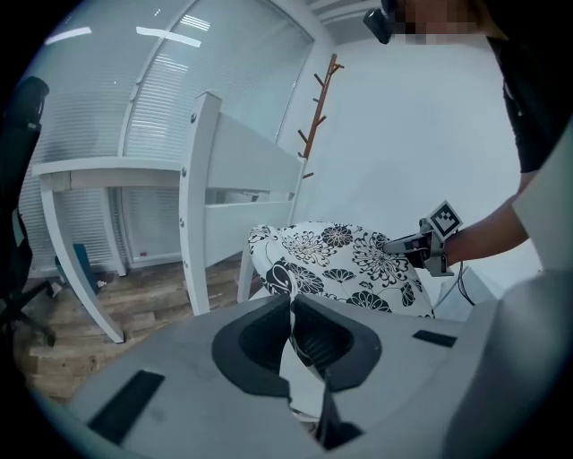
1. Determine whether point [379, 127] is located at a distance greater than 50 in from the camera. Answer in JSON.
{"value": false}
2. Can you tell how far point [382, 203] is from the camera? [inches] Answer in JSON.
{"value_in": 32.5}
3. What distance is point [320, 212] from the camera at? [inches] Answer in JSON.
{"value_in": 46.2}
